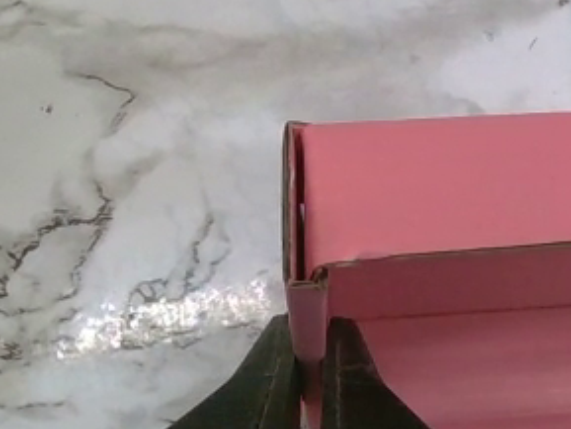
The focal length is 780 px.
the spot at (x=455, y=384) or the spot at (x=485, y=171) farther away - the spot at (x=455, y=384)
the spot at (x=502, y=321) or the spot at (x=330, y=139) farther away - the spot at (x=502, y=321)
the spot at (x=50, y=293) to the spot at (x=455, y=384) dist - 9.3 centimetres
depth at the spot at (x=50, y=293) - 17.8 centimetres
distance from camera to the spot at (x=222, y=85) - 18.8 centimetres
